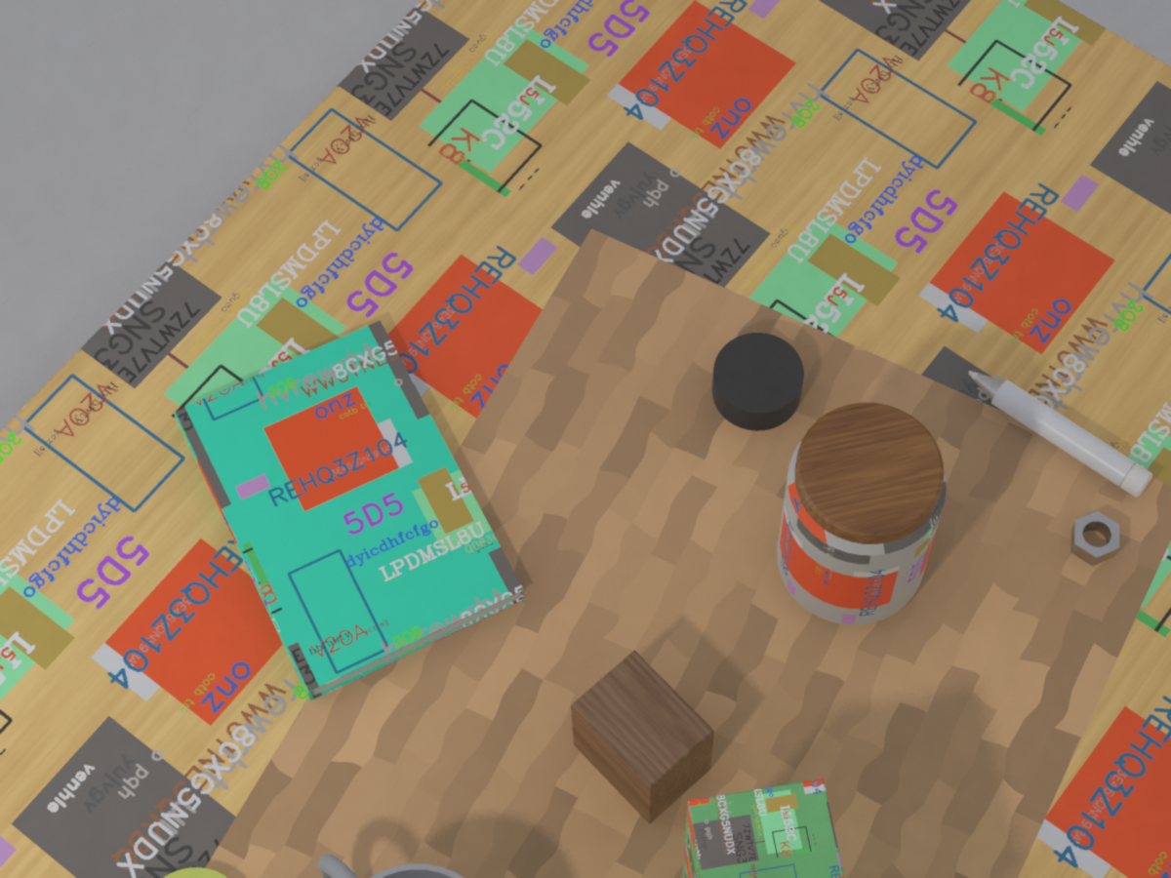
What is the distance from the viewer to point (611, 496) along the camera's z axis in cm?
138.6

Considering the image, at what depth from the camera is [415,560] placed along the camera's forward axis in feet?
4.443

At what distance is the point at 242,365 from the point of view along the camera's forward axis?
4.689 ft

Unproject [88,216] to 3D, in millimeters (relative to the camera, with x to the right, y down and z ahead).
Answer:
(-530, -238, 2485)

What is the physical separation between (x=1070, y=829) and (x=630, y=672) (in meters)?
0.263

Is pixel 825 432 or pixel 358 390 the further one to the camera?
pixel 358 390

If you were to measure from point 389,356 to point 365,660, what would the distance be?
0.196 meters

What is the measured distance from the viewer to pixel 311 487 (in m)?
1.376

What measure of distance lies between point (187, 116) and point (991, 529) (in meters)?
1.404

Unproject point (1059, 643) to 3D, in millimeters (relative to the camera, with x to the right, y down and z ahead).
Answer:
(273, 118, 1341)

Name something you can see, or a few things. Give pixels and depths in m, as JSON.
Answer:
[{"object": "block", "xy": [642, 737], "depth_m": 1.248}, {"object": "cap", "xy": [757, 381], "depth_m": 1.390}]

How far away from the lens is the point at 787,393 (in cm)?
138.6

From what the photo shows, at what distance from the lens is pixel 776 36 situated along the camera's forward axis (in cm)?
152.7

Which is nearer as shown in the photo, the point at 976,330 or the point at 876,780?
the point at 876,780

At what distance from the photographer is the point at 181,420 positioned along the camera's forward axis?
1.396 m

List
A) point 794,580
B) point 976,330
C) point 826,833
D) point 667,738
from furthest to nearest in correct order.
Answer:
point 976,330
point 794,580
point 667,738
point 826,833

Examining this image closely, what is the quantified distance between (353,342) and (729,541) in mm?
259

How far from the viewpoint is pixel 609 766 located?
1281 millimetres
